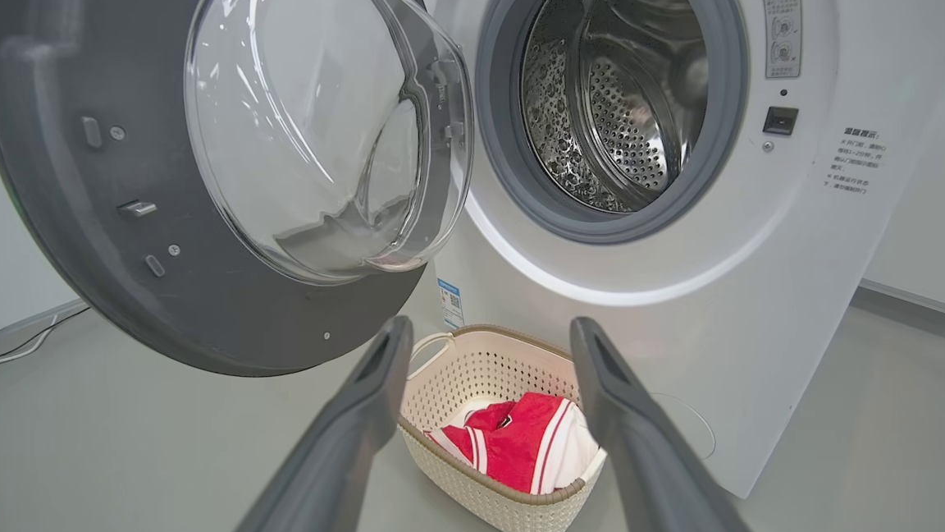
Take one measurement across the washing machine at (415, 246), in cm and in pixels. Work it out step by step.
True size ~ 55.9 cm
Endpoints: (41, 246), (874, 246)
Size in pixels = 874 - 41 = 833 px
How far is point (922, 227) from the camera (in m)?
0.665
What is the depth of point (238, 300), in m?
0.301
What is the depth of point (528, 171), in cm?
54.1
